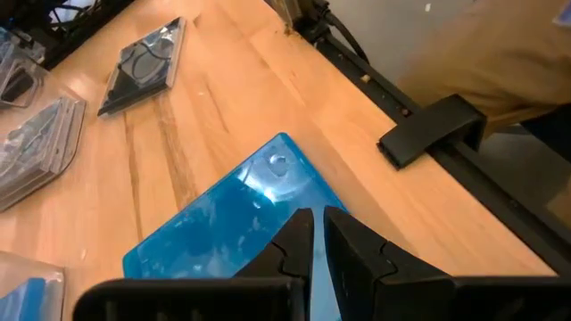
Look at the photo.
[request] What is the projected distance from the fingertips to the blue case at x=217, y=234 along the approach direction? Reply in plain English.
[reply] The along-axis distance from the fingertips to the blue case at x=217, y=234 works out to 83 mm.
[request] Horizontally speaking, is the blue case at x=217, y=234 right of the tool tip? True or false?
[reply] false
